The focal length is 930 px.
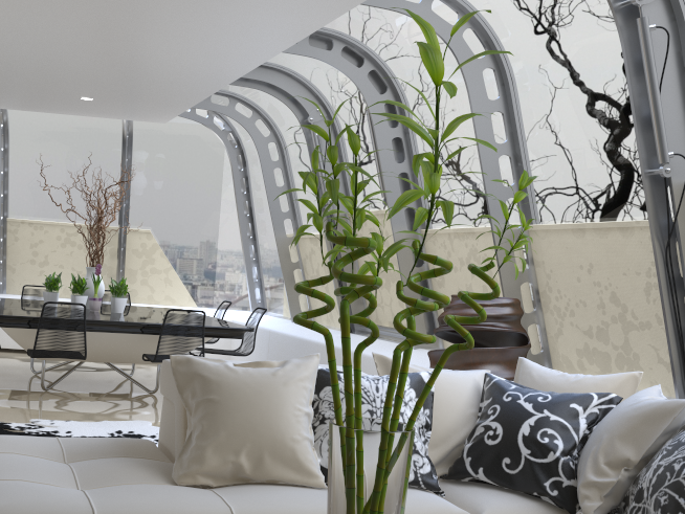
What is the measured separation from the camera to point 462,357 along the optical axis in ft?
17.7

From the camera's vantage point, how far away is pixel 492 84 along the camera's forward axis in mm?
6576

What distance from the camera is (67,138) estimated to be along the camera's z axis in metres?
11.7

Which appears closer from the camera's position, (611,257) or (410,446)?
(410,446)

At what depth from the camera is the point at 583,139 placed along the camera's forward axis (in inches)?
229

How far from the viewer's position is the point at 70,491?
122 inches

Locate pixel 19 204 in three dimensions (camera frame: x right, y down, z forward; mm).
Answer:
(-4196, -681, 11879)

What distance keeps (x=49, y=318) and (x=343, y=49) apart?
10.6ft

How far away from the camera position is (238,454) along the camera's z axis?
3.40m

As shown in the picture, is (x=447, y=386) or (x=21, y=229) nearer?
(x=447, y=386)

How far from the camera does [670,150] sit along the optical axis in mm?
4897

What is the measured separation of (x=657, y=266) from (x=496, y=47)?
6.75 ft

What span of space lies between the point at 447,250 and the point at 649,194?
8.81 feet

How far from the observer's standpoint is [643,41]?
478cm

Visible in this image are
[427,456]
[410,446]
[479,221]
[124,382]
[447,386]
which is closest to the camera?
[410,446]

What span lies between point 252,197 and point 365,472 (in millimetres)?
10184

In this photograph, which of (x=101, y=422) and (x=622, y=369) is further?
(x=101, y=422)

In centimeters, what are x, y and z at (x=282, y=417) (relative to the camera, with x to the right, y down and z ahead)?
(-23, 60, 348)

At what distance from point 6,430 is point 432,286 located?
3614 mm

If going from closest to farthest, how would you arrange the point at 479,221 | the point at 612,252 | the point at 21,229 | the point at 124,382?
1. the point at 612,252
2. the point at 479,221
3. the point at 124,382
4. the point at 21,229

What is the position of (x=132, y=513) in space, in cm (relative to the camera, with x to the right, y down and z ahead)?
(-68, 83, 294)

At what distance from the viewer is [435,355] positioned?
18.2ft

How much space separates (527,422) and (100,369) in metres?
7.89
